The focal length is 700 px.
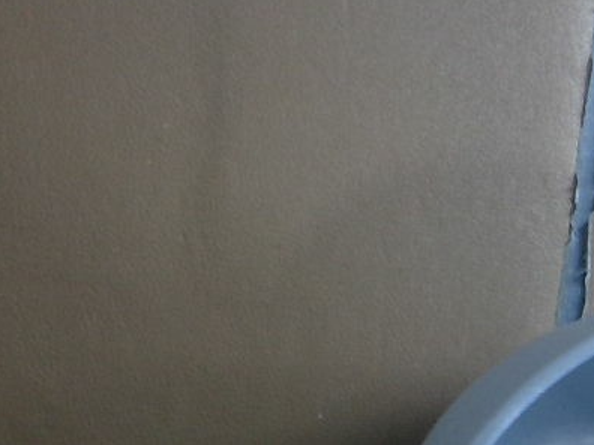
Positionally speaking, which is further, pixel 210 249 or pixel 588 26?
pixel 588 26

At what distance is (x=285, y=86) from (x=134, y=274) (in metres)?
0.054

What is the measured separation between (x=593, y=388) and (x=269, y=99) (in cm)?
10.4

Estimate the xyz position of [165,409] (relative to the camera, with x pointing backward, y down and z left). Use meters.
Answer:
(-0.155, 0.041, 0.029)

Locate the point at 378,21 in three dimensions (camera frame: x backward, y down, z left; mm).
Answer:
(-166, -48, -19)

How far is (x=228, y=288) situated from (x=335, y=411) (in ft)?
0.131

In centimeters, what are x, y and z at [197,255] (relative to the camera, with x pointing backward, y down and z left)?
(-15.5, 0.7, 2.2)

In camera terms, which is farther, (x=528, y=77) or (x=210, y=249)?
(x=528, y=77)

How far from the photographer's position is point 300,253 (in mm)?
162

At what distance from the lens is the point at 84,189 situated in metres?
0.148

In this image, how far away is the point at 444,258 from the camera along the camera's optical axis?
0.173 metres

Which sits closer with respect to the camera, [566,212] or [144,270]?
[144,270]

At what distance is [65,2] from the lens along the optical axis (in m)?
0.146

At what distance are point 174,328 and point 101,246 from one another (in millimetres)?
24

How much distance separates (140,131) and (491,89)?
0.087 m

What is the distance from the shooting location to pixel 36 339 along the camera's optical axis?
0.481ft

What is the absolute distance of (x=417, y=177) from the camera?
170 mm

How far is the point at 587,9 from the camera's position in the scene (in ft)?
0.598

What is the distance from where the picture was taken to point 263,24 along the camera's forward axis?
0.517ft

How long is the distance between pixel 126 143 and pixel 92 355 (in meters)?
0.046

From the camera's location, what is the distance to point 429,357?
0.173 metres
